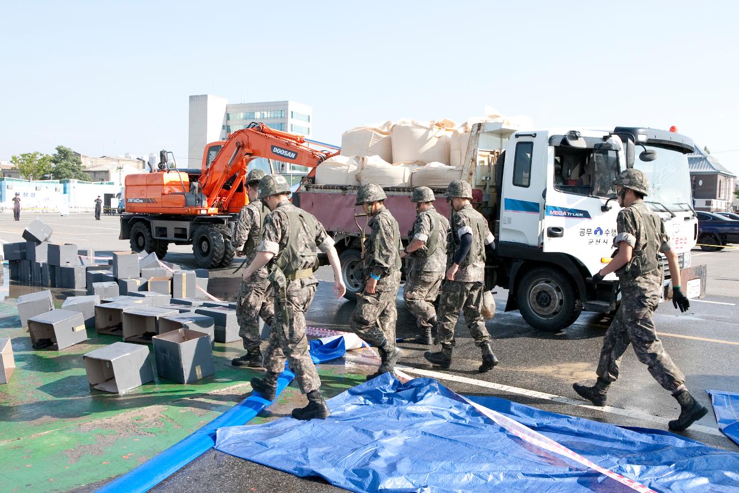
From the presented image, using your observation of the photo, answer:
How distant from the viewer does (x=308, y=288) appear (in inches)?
181

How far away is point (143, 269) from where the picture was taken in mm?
9344

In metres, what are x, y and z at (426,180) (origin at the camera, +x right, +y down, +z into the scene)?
(0.82, -0.94, 8.48)

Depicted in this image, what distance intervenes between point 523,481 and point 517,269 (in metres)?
4.46

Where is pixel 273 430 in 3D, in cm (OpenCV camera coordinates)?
(-68, 131, 423)

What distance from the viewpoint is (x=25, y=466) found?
3697 mm

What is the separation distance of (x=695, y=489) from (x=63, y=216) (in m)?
47.1

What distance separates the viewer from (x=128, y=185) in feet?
53.1

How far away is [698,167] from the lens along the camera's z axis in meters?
59.2

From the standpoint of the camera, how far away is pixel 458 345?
7105mm

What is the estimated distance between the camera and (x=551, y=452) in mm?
3846

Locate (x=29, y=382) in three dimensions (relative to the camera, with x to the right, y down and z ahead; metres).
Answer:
(-3.10, 1.24, 5.43)

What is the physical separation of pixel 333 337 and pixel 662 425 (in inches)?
132

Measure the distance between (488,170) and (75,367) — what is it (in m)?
5.65

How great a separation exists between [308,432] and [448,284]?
2335 millimetres

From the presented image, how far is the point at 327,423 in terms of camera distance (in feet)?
14.2

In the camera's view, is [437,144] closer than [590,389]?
No

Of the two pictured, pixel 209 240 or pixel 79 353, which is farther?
pixel 209 240

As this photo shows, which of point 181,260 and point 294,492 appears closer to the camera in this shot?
point 294,492

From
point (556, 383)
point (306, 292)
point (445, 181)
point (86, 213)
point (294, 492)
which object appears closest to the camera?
point (294, 492)

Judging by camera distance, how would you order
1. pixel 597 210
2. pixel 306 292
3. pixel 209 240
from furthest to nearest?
pixel 209 240, pixel 597 210, pixel 306 292

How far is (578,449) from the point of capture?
395cm

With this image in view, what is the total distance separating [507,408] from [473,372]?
4.14 ft
